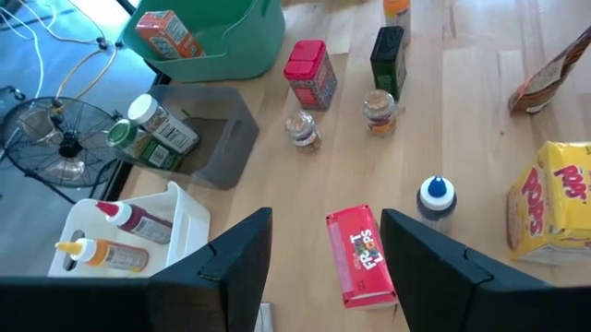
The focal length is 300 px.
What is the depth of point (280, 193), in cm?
42.3
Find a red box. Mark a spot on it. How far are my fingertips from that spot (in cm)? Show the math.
Where the fingertips would meet: at (325, 221), depth: about 11.0 cm
Red box: at (357, 252), depth: about 22.8 cm
Ahead = object depth - fingertip depth = 22.8 - 11.0 = 11.8 cm
Right of the fingertips: about 3.5 cm
Down from the fingertips: about 4.5 cm
Straight-line distance = sqrt(ahead^2 + right^2 + down^2) = sqrt(11.8^2 + 3.5^2 + 4.5^2) = 13.1 cm
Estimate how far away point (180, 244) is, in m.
0.365
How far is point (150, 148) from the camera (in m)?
0.455
